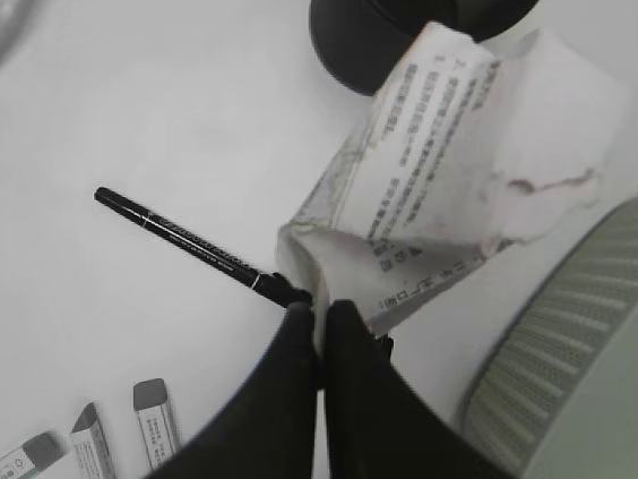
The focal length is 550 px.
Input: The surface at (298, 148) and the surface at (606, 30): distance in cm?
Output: 18.8 cm
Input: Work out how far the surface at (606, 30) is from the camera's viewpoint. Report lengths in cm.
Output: 31.1 cm
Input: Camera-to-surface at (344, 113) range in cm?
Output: 30.0 cm
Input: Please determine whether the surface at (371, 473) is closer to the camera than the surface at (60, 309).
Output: Yes
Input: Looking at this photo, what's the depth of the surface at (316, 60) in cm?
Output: 29.6 cm
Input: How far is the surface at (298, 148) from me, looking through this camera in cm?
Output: 29.9 cm
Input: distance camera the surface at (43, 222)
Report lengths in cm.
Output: 28.7 cm
